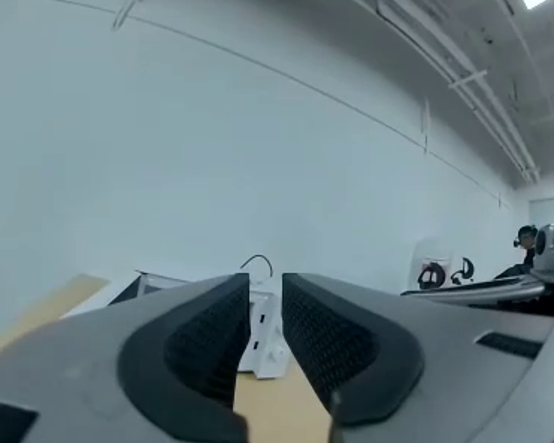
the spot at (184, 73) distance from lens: 0.93 m
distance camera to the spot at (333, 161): 1.36 m
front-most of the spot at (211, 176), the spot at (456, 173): The spot at (211, 176)
